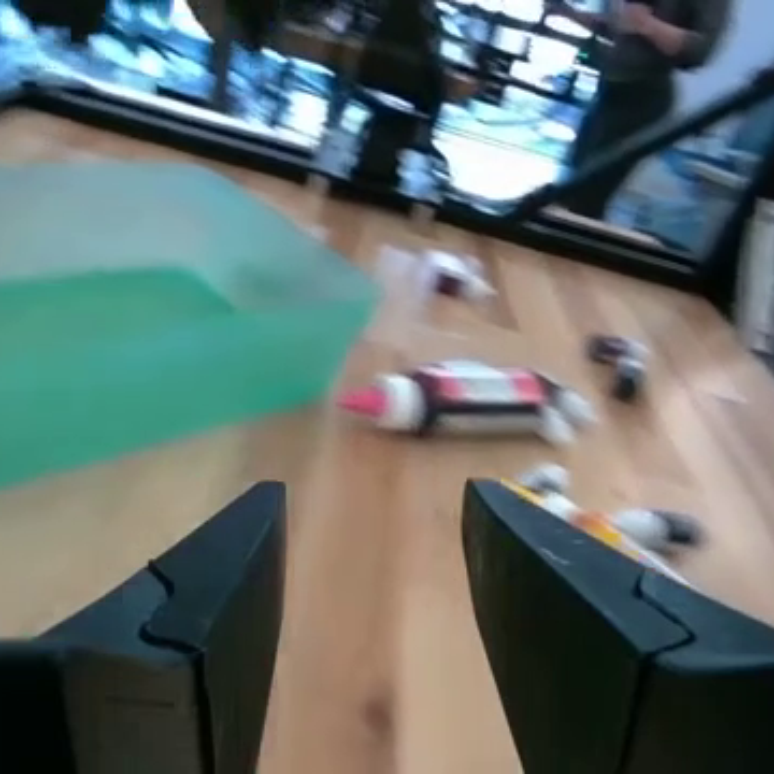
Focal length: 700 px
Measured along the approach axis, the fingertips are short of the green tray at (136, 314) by 31.3cm.
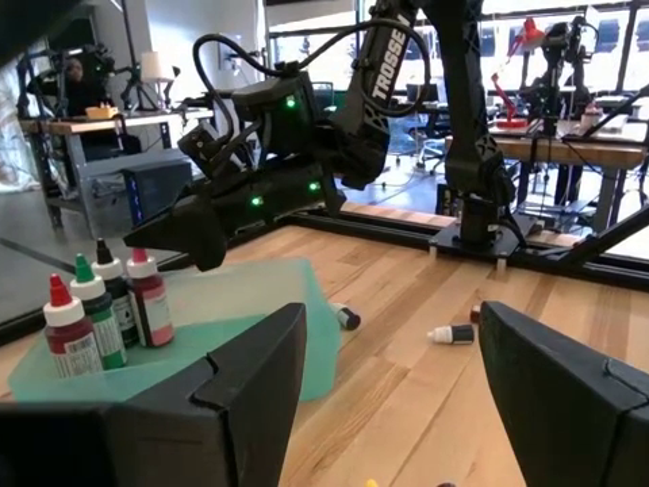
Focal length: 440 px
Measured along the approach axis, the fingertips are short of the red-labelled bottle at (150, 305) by 30.4cm.
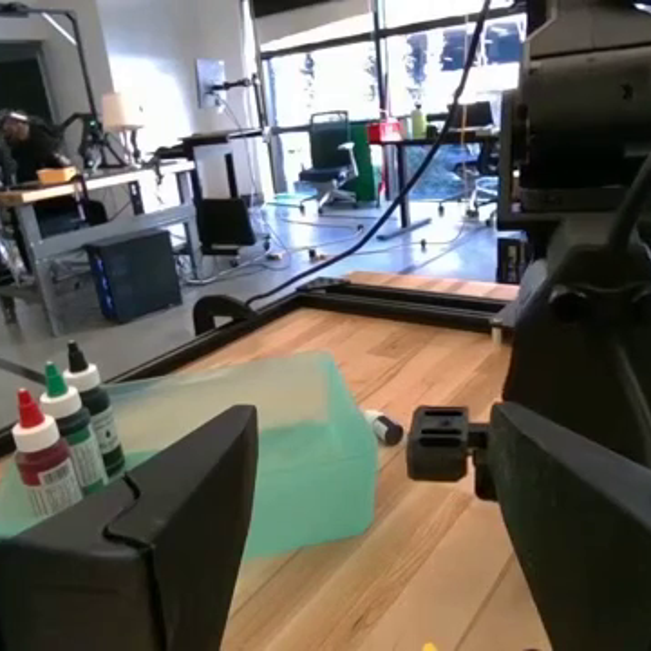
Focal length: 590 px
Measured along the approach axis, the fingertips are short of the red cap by 24.8cm.
